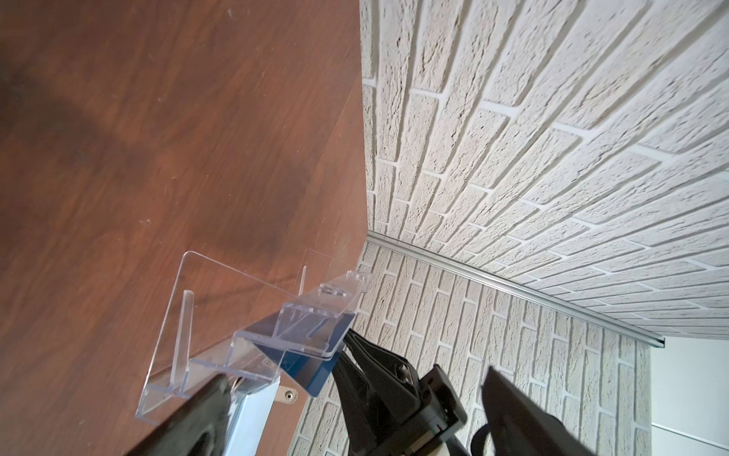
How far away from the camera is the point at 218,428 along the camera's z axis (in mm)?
84

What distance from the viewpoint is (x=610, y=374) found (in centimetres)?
77.1

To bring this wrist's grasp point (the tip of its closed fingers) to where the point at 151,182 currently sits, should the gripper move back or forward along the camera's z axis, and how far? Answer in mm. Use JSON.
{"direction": "forward", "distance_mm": 26}

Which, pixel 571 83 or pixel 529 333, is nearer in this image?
pixel 571 83

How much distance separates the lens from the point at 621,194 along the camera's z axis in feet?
1.25

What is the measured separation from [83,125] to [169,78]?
39mm

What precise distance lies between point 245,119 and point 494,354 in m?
0.91

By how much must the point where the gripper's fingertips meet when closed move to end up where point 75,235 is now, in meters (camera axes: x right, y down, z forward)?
(-0.111, -0.051, 0.004)

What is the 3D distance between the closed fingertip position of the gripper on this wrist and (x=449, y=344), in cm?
82.6

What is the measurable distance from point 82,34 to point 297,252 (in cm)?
25.3

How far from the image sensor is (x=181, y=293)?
0.16 metres

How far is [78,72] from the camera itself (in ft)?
0.28

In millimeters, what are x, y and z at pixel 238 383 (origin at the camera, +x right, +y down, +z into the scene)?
(-126, 144, 266)

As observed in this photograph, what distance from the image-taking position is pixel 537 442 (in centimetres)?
6.7

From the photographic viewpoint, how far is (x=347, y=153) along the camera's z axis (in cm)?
39.5

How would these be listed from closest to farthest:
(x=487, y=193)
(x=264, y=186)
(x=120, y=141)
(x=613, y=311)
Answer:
(x=120, y=141), (x=264, y=186), (x=487, y=193), (x=613, y=311)

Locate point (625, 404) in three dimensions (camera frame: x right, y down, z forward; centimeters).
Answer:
(78.5, 46.5, 74.6)

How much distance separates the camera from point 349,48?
0.939 ft

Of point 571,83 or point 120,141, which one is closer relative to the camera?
point 120,141

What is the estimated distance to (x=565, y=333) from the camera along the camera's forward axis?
81.1 cm

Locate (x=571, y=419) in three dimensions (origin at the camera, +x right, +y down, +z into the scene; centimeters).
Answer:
(61.9, 50.2, 74.0)

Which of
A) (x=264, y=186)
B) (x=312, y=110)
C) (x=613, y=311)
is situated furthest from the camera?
(x=613, y=311)

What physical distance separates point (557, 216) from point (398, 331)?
543 mm

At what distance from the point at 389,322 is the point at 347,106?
0.68 meters

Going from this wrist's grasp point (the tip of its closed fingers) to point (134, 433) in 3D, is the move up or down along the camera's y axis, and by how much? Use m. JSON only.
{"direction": "down", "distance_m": 0.064}

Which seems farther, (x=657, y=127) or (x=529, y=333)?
(x=529, y=333)

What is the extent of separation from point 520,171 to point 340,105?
0.31 metres
